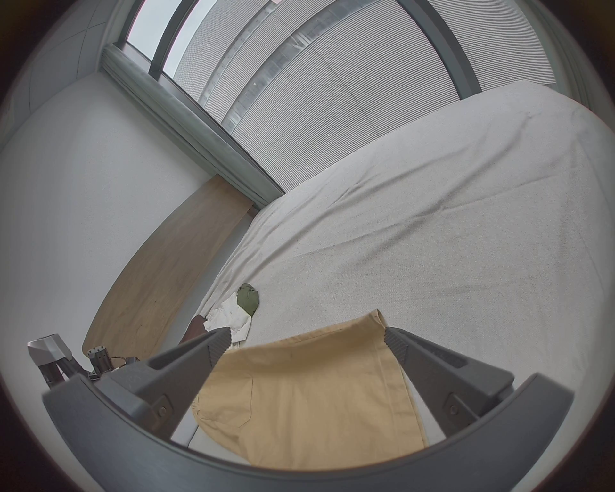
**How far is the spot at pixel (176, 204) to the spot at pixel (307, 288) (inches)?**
~45.4 inches

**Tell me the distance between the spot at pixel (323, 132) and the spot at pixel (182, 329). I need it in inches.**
~55.4 inches

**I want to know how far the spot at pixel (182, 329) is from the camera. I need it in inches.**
~29.5 inches

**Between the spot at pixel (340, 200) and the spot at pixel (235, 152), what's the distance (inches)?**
~36.8 inches

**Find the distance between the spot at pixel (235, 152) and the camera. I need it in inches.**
~39.5 inches

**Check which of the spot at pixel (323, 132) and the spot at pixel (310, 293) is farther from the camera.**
The spot at pixel (323, 132)

